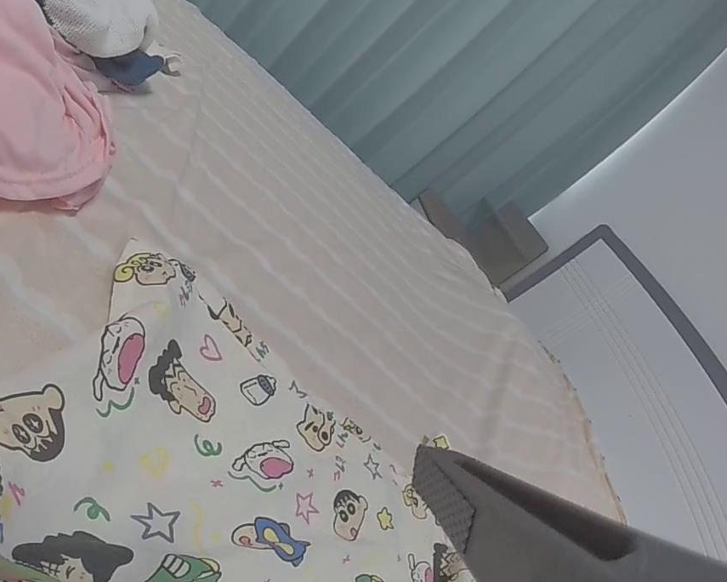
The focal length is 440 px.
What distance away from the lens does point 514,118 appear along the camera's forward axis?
156.9 centimetres

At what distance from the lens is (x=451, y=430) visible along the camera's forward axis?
24.77 inches

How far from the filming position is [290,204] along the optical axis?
639mm

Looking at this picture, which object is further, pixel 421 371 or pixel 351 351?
pixel 421 371

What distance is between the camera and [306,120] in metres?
1.064

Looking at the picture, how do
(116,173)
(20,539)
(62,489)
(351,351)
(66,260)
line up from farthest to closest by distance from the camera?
(351,351) → (116,173) → (66,260) → (62,489) → (20,539)

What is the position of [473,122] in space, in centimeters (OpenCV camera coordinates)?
(41.5, -58.4, 155.8)

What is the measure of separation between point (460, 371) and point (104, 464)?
664mm

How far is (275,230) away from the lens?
545 mm

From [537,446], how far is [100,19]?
0.872 m

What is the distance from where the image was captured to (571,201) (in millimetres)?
1691

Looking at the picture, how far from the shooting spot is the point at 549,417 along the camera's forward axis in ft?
2.768

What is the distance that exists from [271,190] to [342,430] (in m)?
0.360

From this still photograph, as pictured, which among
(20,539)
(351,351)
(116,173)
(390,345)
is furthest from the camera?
(390,345)

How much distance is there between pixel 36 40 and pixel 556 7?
1576 millimetres

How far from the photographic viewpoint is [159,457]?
9.33 inches

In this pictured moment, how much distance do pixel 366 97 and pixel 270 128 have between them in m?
0.747

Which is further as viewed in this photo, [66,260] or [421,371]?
[421,371]

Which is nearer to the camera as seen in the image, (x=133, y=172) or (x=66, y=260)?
(x=66, y=260)

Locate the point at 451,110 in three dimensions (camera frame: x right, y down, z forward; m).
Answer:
(0.324, -0.602, 1.484)

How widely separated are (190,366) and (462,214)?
1663 mm

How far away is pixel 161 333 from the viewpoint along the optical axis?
26.0 cm

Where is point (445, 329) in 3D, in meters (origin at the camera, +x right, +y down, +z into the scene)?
(0.157, 0.073, 0.868)
